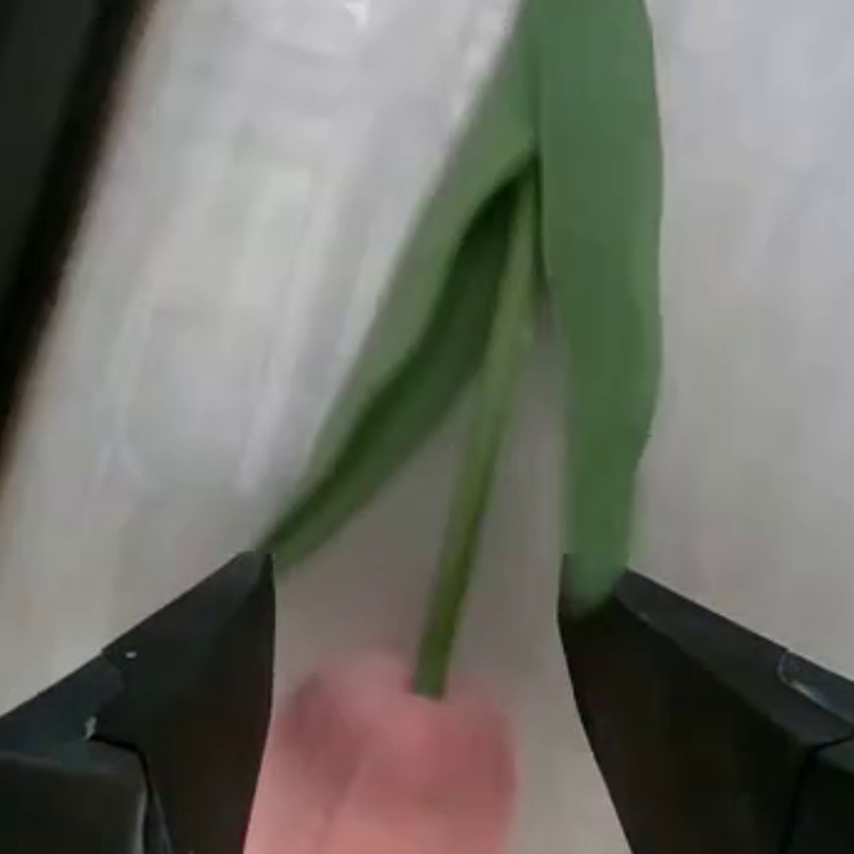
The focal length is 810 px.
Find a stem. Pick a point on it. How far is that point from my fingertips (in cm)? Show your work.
Where the fingertips would meet: pixel (418, 592), depth: about 11.0 cm
Stem: pixel (515, 296), depth: about 11.5 cm
Ahead = object depth - fingertip depth = 11.5 - 11.0 = 0.5 cm
Right of the fingertips: about 1.4 cm
Down from the fingertips: about -4.1 cm
Straight-line distance = sqrt(ahead^2 + right^2 + down^2) = sqrt(0.5^2 + 1.4^2 + (-4.1)^2) = 4.4 cm
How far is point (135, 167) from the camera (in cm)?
12.5
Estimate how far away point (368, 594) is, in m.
0.123
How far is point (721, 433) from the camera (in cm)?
11.6
